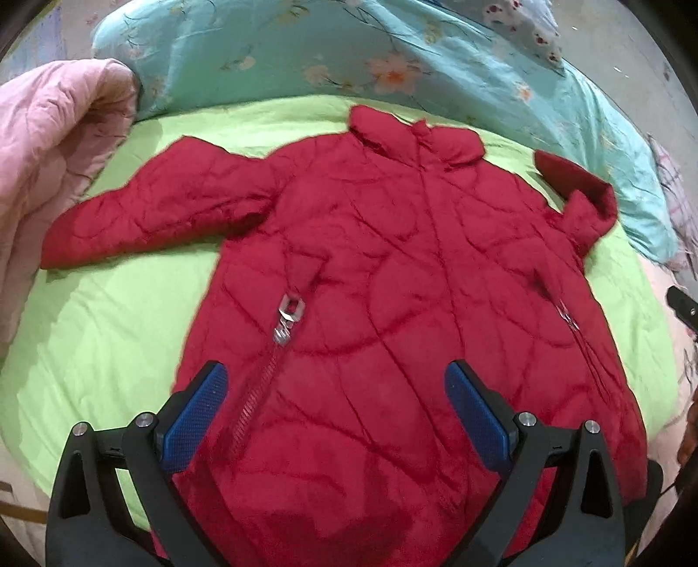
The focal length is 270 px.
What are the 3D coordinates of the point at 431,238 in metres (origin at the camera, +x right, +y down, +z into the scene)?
(0.114, -0.057, 0.307)

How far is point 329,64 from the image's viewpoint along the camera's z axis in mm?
387

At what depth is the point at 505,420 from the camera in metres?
0.07

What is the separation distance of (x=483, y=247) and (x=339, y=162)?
228 mm

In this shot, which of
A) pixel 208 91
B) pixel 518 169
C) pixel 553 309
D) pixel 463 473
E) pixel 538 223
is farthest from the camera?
pixel 518 169

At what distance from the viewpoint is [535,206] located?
0.35m

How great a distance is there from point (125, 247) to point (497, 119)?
74.2cm

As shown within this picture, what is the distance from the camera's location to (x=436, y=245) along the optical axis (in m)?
0.30

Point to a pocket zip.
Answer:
[287,314]

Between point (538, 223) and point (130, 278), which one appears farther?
point (538, 223)

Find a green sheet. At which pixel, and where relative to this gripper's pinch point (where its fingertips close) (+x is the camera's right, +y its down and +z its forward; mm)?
(109,340), offset (-254, 27, 88)

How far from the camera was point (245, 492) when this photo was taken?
136 mm

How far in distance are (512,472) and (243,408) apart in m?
0.18

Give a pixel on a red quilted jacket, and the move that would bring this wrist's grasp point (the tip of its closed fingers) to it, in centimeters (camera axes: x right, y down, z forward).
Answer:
[392,305], offset (5.2, -1.7, 11.1)

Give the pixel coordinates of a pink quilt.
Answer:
(47, 144)

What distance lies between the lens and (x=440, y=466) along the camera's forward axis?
16.9 cm

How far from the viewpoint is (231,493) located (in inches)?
5.28

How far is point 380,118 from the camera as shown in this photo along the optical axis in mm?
402

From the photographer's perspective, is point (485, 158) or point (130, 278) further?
point (485, 158)

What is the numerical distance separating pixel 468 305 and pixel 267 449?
22.2 cm

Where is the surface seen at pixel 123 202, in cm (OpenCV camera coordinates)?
(-29.9, -11.7, 28.0)
